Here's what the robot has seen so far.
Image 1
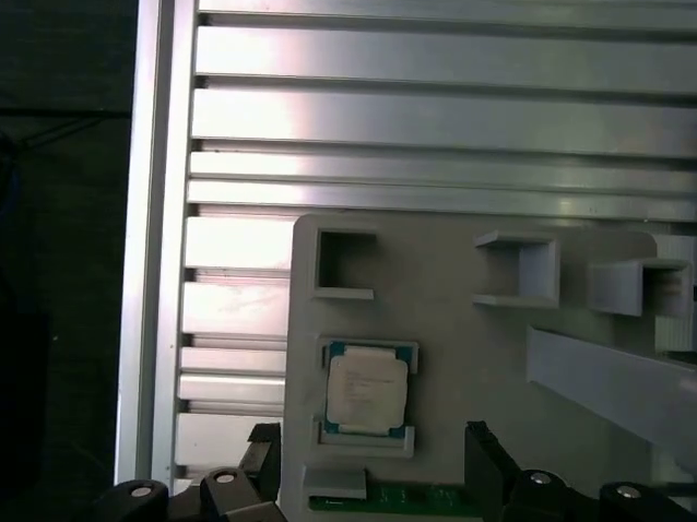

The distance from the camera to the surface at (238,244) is 264 mm.
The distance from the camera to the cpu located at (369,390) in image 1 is 236 mm.
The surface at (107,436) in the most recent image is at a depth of 1083 mm.
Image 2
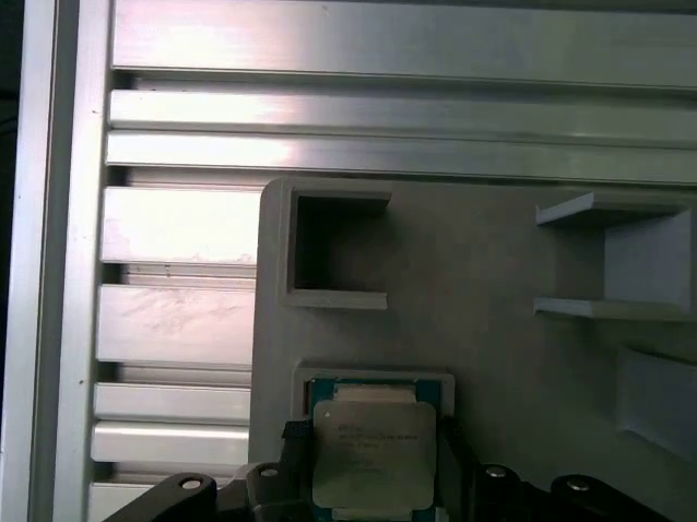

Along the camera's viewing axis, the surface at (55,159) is 176 mm out.
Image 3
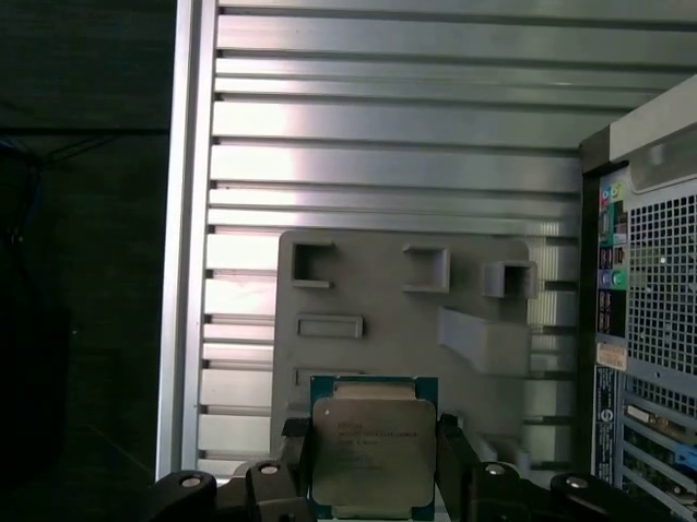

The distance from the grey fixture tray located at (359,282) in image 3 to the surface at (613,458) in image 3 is 259 mm.
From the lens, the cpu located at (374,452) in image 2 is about 146 mm away.
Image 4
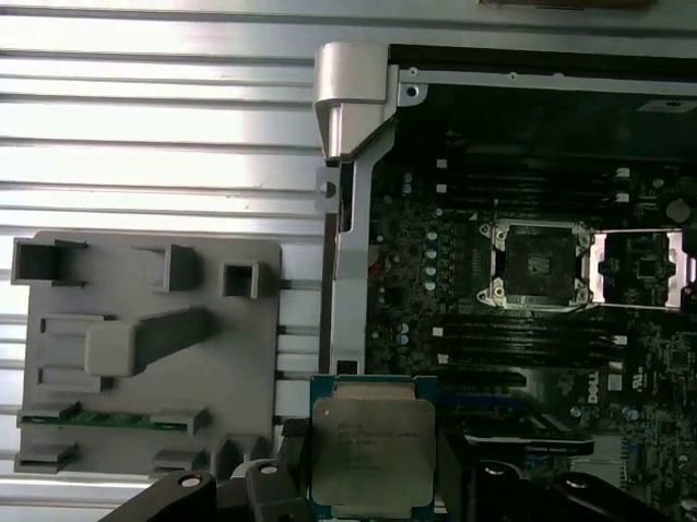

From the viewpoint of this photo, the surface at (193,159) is 386 mm away.
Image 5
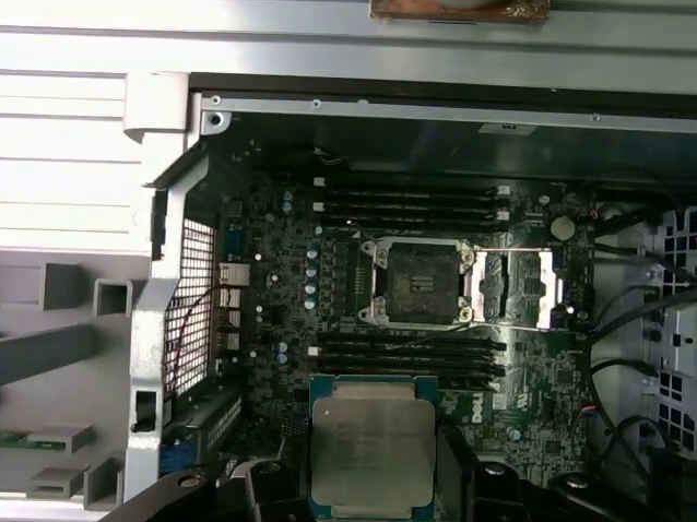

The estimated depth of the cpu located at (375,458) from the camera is 148 mm.
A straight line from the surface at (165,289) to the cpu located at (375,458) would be 134 mm long.
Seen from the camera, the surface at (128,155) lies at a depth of 384 mm.
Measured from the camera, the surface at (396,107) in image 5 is 213 mm away.
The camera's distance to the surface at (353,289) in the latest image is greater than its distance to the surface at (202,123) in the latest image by 143 mm.
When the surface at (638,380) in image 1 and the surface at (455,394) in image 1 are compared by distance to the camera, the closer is the surface at (638,380) in image 1.
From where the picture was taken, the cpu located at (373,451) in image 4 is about 148 mm away.
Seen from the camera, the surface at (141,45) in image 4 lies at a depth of 390 mm.
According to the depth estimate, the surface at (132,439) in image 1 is 257 mm from the camera.
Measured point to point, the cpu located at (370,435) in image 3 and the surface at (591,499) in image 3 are 69 mm apart.
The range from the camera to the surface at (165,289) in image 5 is 218 mm.
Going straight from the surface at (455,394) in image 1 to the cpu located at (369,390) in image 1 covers 54 mm.
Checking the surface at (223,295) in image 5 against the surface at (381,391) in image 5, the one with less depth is the surface at (381,391) in image 5.
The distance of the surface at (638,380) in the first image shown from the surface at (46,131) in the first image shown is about 1254 mm.
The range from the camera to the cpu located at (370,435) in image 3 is 148 mm.
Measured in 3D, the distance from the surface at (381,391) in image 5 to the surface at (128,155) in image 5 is 341 mm.
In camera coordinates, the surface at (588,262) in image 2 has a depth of 168 mm.
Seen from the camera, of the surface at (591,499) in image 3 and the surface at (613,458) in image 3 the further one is the surface at (613,458) in image 3.
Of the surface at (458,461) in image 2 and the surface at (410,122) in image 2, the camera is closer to the surface at (458,461) in image 2.
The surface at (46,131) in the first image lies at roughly 1027 mm from the camera.
